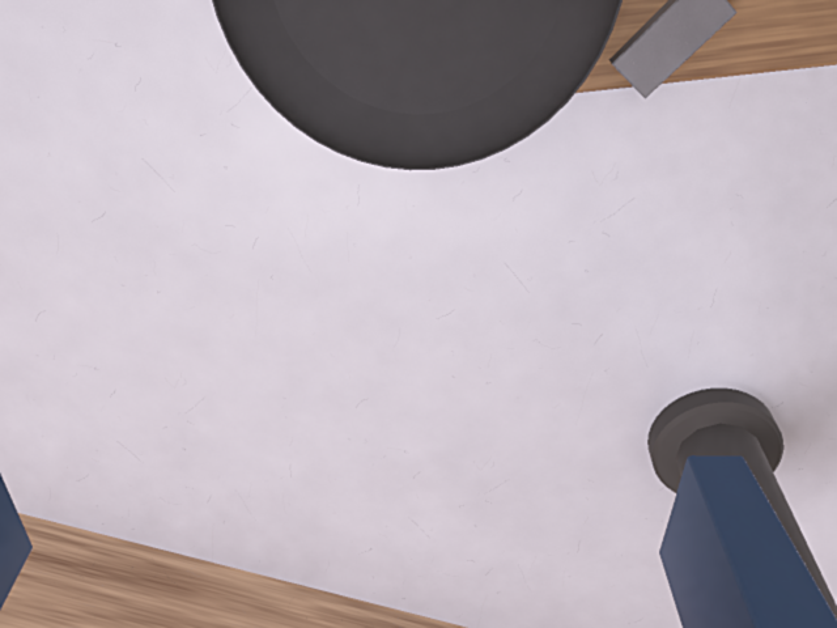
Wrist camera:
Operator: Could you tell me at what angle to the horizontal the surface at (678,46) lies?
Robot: Approx. 0°
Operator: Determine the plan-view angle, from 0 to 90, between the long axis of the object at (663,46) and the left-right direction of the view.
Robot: Approx. 48°
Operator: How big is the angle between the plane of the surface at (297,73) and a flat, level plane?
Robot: Approx. 23°
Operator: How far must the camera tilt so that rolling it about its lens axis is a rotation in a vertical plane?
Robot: Approx. 60°
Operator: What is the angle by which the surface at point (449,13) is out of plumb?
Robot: Approx. 90°
